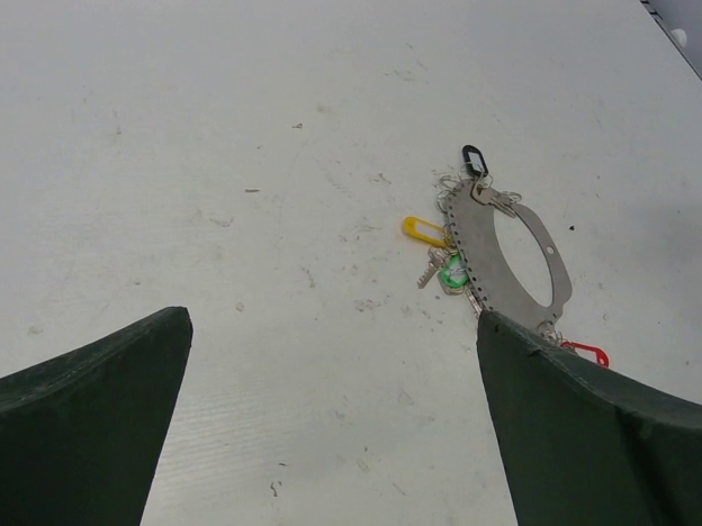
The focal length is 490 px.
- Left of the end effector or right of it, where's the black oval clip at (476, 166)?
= right
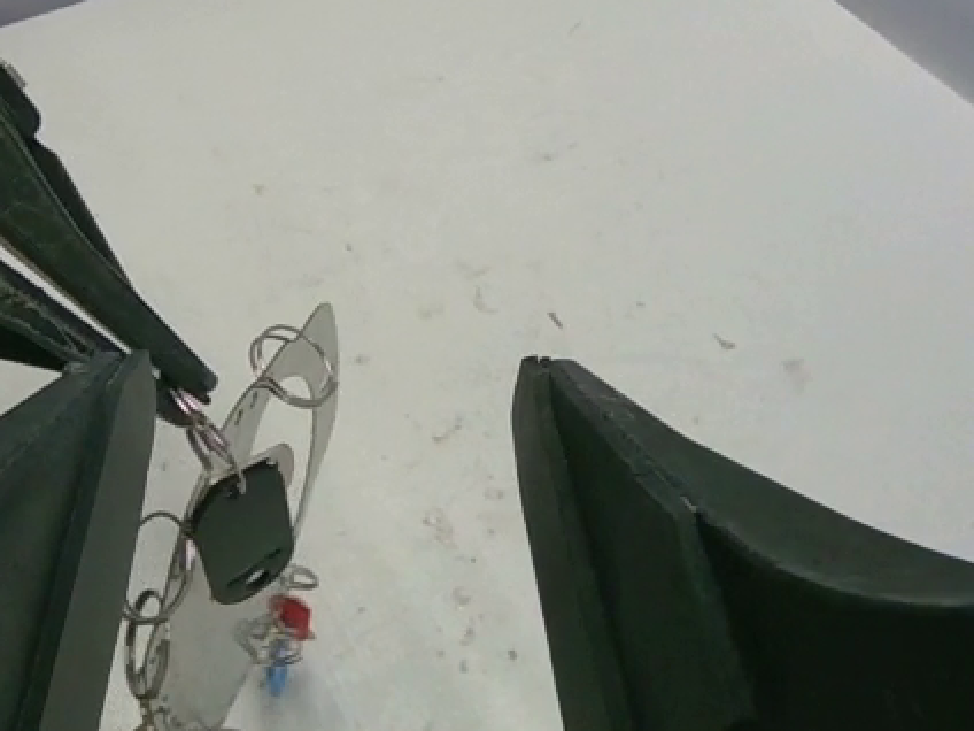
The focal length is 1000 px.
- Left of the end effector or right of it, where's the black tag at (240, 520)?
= left
